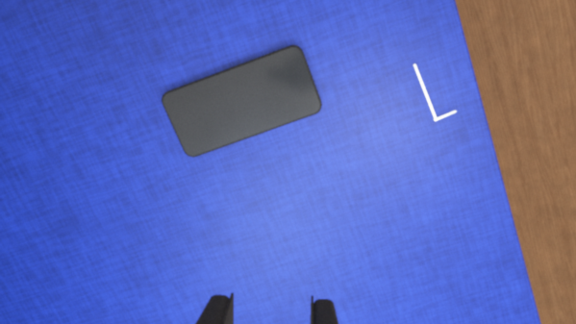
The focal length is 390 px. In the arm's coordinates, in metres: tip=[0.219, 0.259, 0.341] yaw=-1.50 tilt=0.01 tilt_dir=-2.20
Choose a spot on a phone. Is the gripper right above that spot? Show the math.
Phone: at (242, 101)
Spot straight below the gripper: (296, 121)
Gap right in the image: about -0.051 m
Gap up in the image: about 0.020 m
Image right, in the arm's axes = (cos(yaw), sin(yaw)) = (cos(-1.50), sin(-1.50)) = (0.071, -0.997)
Image up, in the arm's axes = (-sin(yaw), cos(yaw)) = (0.997, 0.071)
Move = gap right * image right + gap up * image up = -0.051 * (0.071, -0.997) + 0.020 * (0.997, 0.071) = (0.016, 0.052) m
Goal = tip + move = (0.219, 0.259) + (0.016, 0.052) = (0.235, 0.311) m
Length of the move = sqrt(0.016^2 + 0.052^2) = 0.054 m
Lined up (within 0.02 m)? 0.054 >= 0.02, so no
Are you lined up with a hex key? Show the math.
Hex key: at (427, 97)
Spot straight below the gripper: (296, 121)
Gap right in the image: about 0.123 m
Gap up in the image: about 0.029 m
Image right, in the arm's axes = (cos(yaw), sin(yaw)) = (cos(-1.50), sin(-1.50)) = (0.071, -0.997)
Image up, in the arm's axes = (-sin(yaw), cos(yaw)) = (0.997, 0.071)
Move = gap right * image right + gap up * image up = 0.123 * (0.071, -0.997) + 0.029 * (0.997, 0.071) = (0.038, -0.121) m
Goal = tip + move = (0.219, 0.259) + (0.038, -0.121) = (0.257, 0.138) m
Length of the move = sqrt(0.038^2 + (-0.121)^2) = 0.127 m
Lined up (within 0.02 m)? 0.127 >= 0.02, so no
